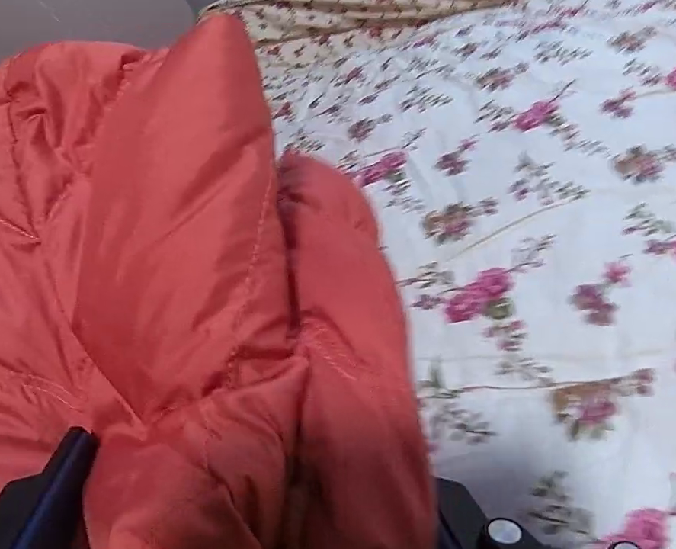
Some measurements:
Give me the depth of point (212,207).
A) 25.7 cm
B) 16.6 cm
C) 6.9 cm
D) 10.7 cm
Answer: D
Which is farther from the spot the photo was taken from, point (581,149) or point (15,448)?
A) point (15,448)
B) point (581,149)
Answer: B
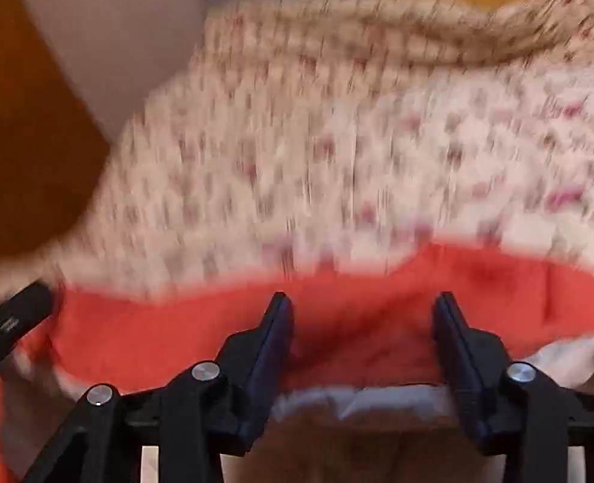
Give me the depth of point (413,5).
A) 52.0 cm
B) 88.4 cm
Answer: A
Which is farther from the spot the photo was taken from, point (191,45) or point (86,152)?
A) point (191,45)
B) point (86,152)
Answer: B
